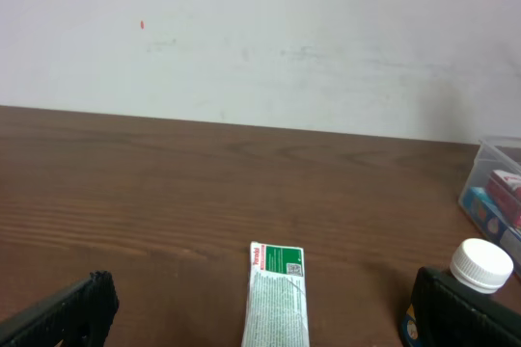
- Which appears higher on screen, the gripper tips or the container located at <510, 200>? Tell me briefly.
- In the picture, the container located at <510, 200> appears higher than the gripper tips.
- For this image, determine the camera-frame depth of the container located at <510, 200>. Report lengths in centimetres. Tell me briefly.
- Looks like 34.8 centimeters.
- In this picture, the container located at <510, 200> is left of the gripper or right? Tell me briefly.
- Should be right.
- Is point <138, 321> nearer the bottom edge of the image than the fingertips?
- Yes.
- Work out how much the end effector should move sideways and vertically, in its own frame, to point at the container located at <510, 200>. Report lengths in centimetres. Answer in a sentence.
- It's 28.4 centimeters to the right and 10.8 centimeters down in the gripper's frame.
